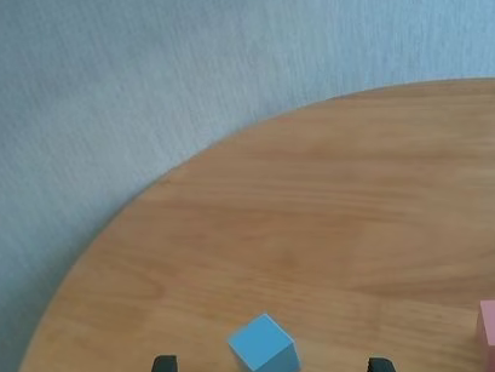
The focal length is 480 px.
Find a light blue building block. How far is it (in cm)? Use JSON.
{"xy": [263, 348], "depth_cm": 28.1}
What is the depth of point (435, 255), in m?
0.338
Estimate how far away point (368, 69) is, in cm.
62.7
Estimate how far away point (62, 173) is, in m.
0.451
